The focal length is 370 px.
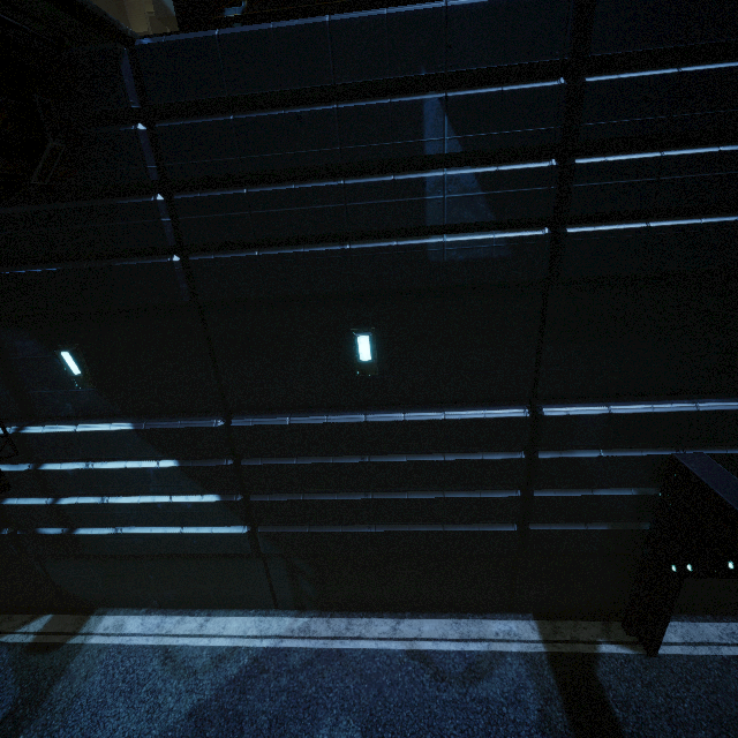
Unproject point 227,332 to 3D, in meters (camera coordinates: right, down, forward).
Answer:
(-2.60, -0.67, 6.79)

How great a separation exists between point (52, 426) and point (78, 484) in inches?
57.8

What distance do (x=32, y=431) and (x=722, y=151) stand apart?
12892mm

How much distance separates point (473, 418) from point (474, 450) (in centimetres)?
87

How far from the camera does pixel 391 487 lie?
768 cm

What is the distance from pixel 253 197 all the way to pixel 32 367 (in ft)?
19.0

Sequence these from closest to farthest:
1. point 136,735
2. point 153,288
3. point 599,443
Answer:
point 153,288, point 599,443, point 136,735

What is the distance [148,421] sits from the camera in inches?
298

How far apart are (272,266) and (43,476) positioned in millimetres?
7232

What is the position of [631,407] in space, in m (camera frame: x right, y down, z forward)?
(4.78, 0.70, 6.73)

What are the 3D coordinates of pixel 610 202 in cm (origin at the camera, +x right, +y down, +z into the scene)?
(354, -244, 541)

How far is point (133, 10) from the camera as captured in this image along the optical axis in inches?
589

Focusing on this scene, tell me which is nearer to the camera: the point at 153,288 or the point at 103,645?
the point at 153,288

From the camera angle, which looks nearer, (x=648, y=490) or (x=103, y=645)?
(x=648, y=490)

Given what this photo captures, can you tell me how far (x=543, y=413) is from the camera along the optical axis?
269 inches

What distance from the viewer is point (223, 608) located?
32.4 ft

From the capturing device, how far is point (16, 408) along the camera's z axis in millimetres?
7734

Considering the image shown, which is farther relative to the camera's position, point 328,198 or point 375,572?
point 375,572

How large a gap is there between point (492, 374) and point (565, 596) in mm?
6327

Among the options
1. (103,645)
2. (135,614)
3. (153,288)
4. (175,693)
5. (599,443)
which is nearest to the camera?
(153,288)

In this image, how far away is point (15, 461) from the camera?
8266 mm

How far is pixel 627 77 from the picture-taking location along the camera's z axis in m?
4.83

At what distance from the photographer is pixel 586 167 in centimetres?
525
